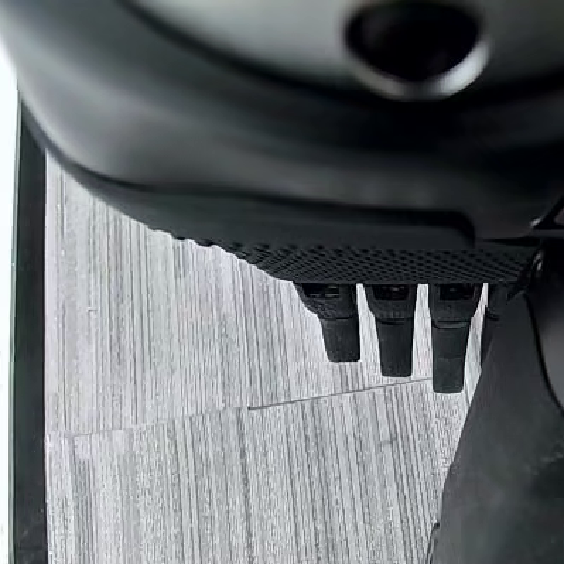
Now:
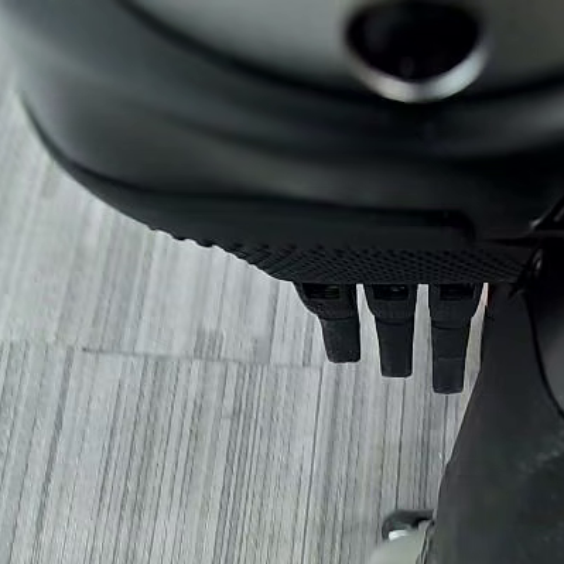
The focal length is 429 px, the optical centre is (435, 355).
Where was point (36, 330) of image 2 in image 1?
[206, 400]
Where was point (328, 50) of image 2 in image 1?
on the gripper
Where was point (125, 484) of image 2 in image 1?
[314, 525]
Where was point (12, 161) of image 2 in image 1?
[146, 256]
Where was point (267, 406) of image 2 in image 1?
[422, 424]
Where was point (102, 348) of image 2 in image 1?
[263, 403]
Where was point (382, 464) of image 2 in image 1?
hidden
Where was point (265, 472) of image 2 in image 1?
[437, 492]
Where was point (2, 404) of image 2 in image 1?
[196, 474]
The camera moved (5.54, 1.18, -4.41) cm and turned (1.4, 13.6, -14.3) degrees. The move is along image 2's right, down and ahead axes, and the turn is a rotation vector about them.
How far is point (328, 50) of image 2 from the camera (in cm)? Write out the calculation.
In image 1: it moves with the camera, so can't triangulate
Depth ≈ 3.9 cm
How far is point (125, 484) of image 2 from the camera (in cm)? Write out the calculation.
In image 1: (314, 525)
Lens distortion: small
With the camera's turn undone = (314, 525) rotated by (-1.4, -13.6, 14.3) degrees = (146, 505)
Disparity in x = 146 - 125 = 21 px
Pixels from centre = 146 - 435 = -289 px
Depth = (focal length × move right - pixels from centre × move ahead) / disparity = (429 × 5.54 - (-289) × (-4.41)) / 21 = (2376.66 - 1274.49) / 21 = 1102.17 / 21 = 52.5 cm
